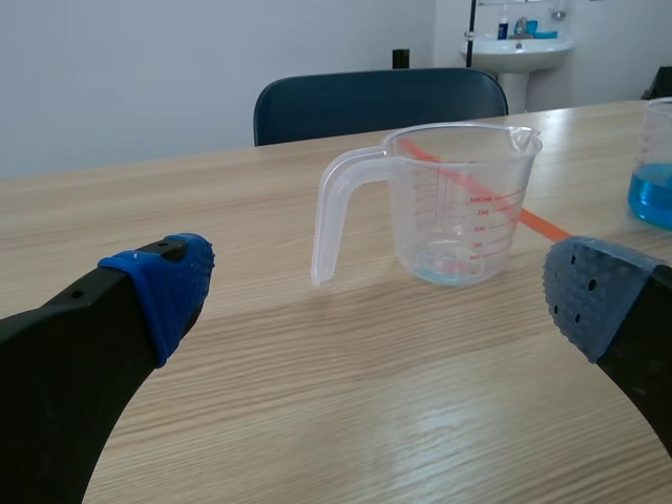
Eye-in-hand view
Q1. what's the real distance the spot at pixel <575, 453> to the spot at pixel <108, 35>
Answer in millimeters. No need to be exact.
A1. about 1447 mm

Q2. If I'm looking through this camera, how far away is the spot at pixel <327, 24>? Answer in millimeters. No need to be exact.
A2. about 1606 mm

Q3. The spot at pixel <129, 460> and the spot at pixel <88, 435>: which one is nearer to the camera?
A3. the spot at pixel <88, 435>

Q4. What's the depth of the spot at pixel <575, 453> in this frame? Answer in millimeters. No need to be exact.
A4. about 159 mm

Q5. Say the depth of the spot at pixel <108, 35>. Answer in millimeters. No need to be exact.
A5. about 1167 mm

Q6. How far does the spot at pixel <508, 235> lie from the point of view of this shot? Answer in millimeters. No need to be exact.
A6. about 253 mm

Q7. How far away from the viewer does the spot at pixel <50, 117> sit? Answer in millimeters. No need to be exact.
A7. about 1148 mm

